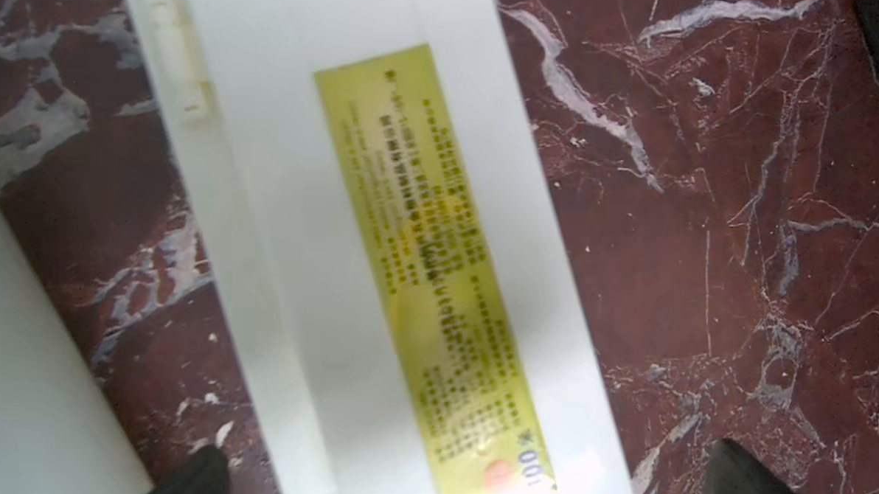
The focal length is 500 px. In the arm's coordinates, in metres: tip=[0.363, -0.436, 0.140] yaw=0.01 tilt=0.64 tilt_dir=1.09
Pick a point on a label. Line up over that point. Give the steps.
Label: at (386, 111)
Going straight down, the gripper lands at: (426, 408)
Error right in the image ≈ -0.010 m
Error up in the image ≈ 0.069 m
Image right, in the arm's axes = (cos(yaw), sin(yaw)) = (cos(0.01), sin(0.01)) = (1.000, 0.010)
Image up, in the arm's axes = (-sin(yaw), cos(yaw)) = (-0.010, 1.000)
Move = error right · image right + error up · image up = -0.010 · (1.000, 0.010) + 0.069 · (-0.010, 1.000) = (-0.011, 0.069) m
Goal = tip + move = (0.363, -0.436) + (-0.011, 0.069) = (0.352, -0.367) m
Distance to move = √((-0.011)² + 0.069²) = 0.070 m
Lined up already (within 0.02 m)? 0.070 ≥ 0.02, so no
